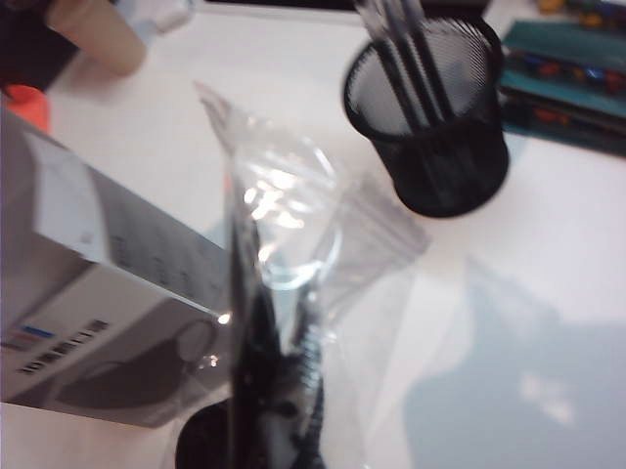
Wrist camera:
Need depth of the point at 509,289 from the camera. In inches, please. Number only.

11.0

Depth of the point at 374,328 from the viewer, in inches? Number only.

12.1

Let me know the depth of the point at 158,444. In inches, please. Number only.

13.5

